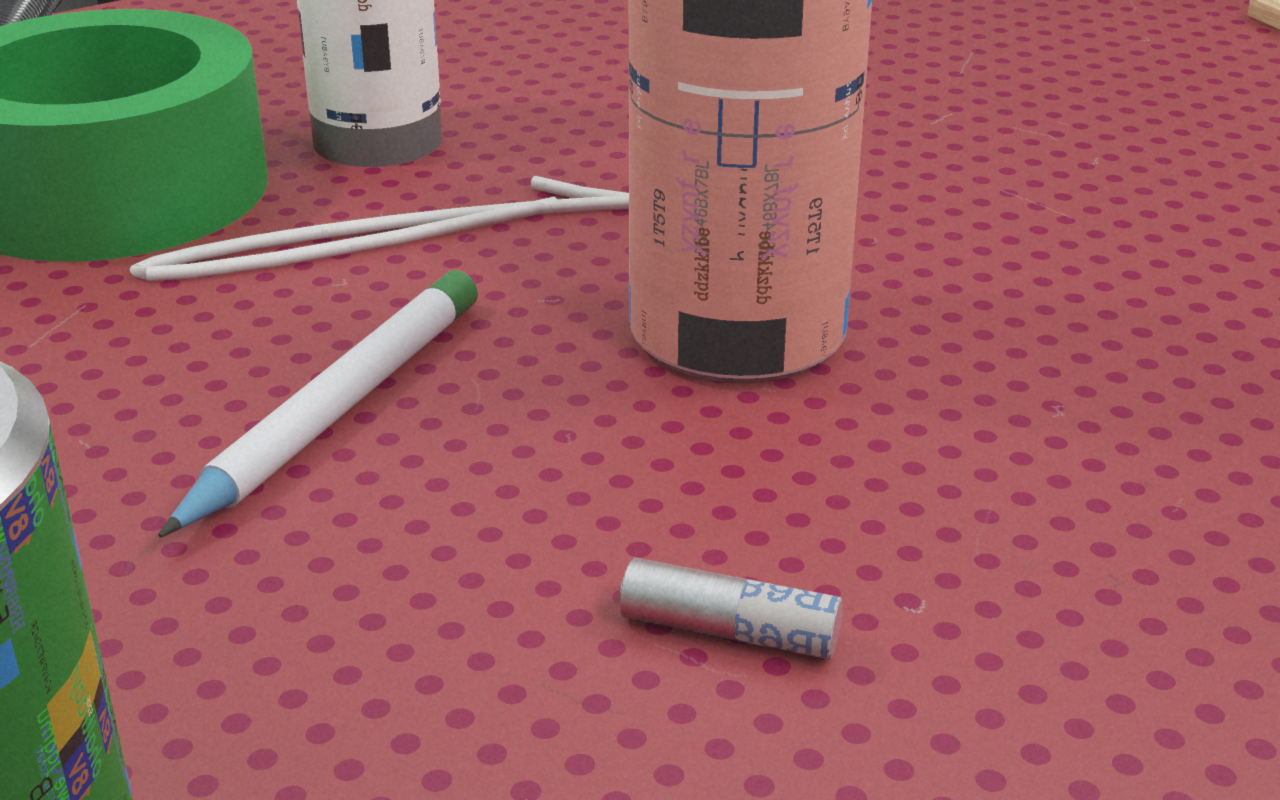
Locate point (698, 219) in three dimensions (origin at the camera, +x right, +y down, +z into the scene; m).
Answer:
(0.016, -0.049, 0.459)

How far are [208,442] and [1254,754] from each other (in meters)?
0.278

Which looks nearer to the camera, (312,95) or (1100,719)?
(1100,719)

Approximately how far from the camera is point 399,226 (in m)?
0.572

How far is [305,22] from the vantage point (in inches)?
23.58

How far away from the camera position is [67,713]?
0.923 ft

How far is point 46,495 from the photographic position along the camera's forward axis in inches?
10.55

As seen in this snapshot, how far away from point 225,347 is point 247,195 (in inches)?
3.78

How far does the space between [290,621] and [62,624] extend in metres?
0.121

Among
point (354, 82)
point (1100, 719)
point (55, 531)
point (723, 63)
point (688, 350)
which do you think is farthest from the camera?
point (354, 82)

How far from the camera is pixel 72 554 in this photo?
0.282 metres

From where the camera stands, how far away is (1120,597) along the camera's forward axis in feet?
1.326

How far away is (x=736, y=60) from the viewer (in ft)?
1.418

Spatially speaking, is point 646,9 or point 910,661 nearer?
point 910,661

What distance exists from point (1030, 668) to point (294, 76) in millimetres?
435

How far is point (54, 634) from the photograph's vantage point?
27.4 centimetres

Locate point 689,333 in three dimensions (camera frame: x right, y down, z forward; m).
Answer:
(0.014, -0.019, 0.479)
